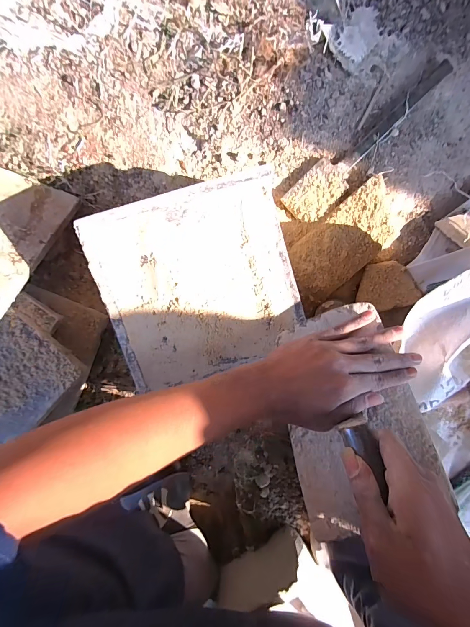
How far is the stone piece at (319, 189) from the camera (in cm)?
46.4
